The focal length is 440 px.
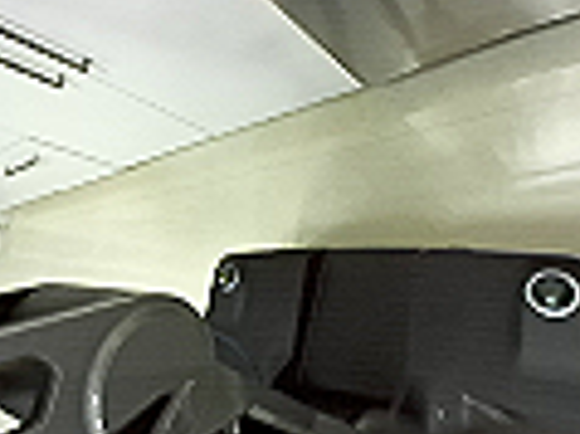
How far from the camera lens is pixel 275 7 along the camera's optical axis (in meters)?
0.757

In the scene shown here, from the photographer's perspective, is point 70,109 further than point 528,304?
Yes

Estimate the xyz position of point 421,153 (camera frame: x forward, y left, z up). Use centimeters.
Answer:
(97.5, -28.2, 13.7)

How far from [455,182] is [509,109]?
0.557ft

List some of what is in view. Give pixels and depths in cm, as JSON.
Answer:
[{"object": "dark grey jointed bar", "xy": [31, 363], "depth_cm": 23.9}]

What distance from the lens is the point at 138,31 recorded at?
2.678 ft

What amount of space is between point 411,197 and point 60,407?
0.839 metres

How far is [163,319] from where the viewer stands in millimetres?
294

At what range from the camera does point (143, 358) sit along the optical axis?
27.8 centimetres

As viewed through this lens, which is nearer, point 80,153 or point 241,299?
point 241,299

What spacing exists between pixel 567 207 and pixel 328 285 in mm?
439

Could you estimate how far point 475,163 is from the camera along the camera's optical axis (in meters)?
0.909

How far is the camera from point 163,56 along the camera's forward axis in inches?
34.82

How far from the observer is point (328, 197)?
109.6cm

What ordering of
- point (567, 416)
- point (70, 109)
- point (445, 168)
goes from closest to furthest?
point (567, 416) < point (445, 168) < point (70, 109)

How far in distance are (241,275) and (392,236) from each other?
0.346m

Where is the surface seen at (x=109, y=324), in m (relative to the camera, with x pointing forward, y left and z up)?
(0.269, 0.113, -0.067)

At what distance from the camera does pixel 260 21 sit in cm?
80.1
